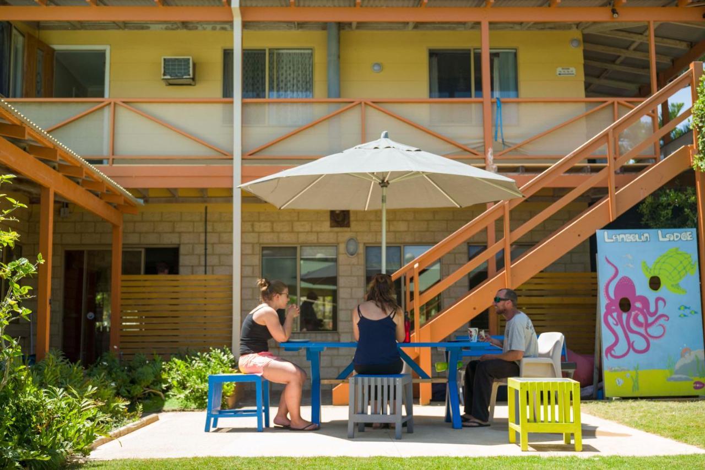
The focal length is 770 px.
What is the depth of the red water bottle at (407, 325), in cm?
708.6
